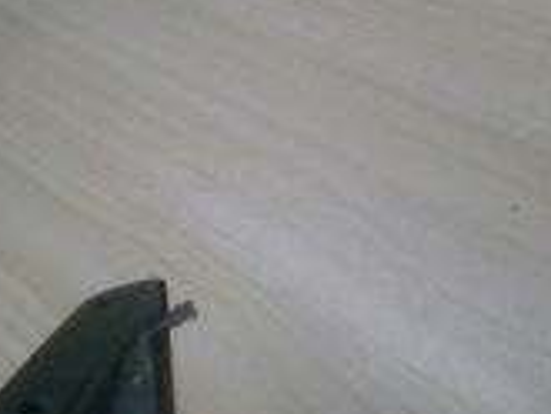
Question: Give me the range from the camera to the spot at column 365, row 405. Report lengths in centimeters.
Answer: approx. 13 centimeters

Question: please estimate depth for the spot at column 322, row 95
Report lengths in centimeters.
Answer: approx. 17 centimeters

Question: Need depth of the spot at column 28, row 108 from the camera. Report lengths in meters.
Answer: approx. 0.20 meters

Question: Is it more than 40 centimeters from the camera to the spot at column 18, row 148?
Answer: no

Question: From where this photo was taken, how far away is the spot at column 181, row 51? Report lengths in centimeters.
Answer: approx. 19 centimeters

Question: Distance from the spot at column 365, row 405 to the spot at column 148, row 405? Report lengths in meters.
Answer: approx. 0.05 meters

